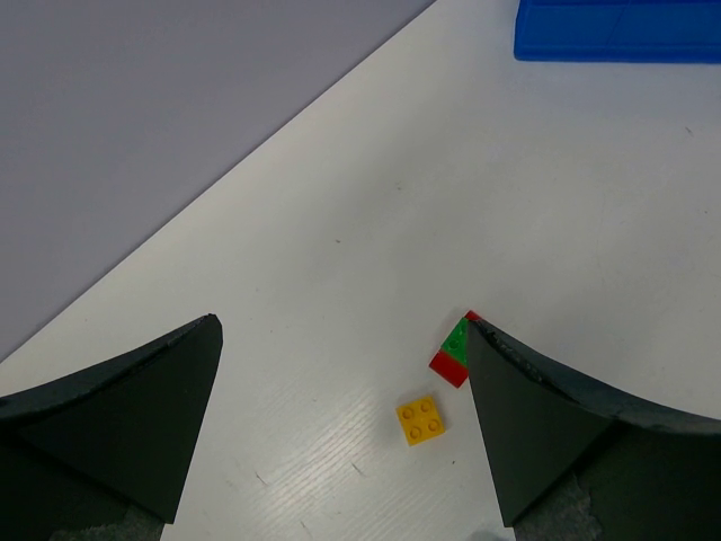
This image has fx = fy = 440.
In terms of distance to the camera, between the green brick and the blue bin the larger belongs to the blue bin.
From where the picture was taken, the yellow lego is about 36.0 centimetres away.
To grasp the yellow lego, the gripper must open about 3.1 centimetres.
